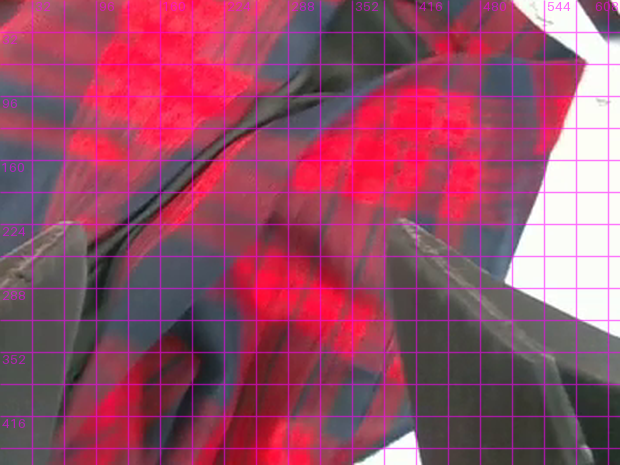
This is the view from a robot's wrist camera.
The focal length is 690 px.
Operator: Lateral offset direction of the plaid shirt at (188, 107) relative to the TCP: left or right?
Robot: Left
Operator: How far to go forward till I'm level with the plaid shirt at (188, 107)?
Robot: 4.2 in
